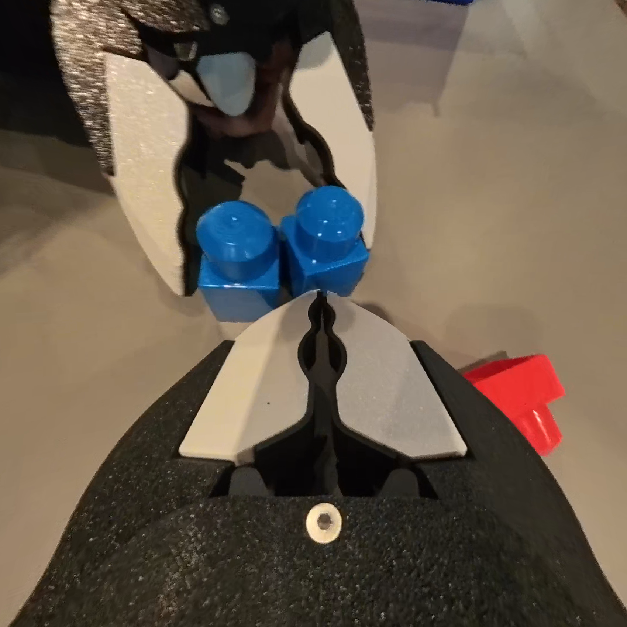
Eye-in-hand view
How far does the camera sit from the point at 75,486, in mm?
about 121 mm

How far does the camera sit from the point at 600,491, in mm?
about 138 mm

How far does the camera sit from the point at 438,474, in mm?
about 57 mm

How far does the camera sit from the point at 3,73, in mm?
about 198 mm

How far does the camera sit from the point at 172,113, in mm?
about 119 mm

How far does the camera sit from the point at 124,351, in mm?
about 142 mm

